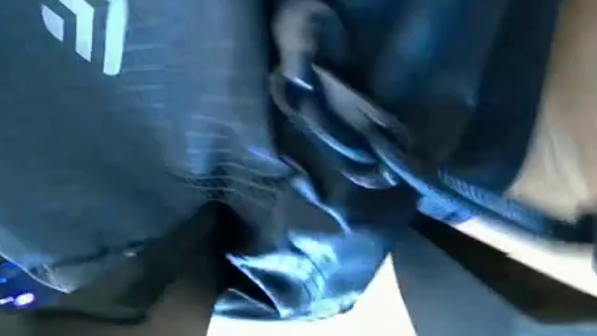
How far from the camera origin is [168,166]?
0.10m

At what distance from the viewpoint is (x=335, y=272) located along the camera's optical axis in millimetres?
90

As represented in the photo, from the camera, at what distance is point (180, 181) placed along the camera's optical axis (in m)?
0.10

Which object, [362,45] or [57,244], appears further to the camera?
[57,244]

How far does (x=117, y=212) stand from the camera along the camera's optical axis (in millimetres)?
106

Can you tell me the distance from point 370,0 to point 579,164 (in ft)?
0.23

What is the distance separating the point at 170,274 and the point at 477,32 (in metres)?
0.07

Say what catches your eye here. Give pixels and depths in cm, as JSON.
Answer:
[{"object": "flat white logo", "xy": [87, 17], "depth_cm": 9.0}]

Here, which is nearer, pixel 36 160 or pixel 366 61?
pixel 366 61

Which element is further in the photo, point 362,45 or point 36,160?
point 36,160

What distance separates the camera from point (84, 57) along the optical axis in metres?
0.09

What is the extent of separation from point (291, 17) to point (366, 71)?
0.02 m

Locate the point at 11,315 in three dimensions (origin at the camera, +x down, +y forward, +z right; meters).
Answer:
(0.012, 0.033, -0.023)

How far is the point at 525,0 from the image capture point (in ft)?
0.28

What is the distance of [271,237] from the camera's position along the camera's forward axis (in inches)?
3.49

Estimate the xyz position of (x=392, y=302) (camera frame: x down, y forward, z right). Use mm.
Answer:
(48, 158, 34)

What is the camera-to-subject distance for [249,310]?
101 mm

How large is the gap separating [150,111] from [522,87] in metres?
0.08
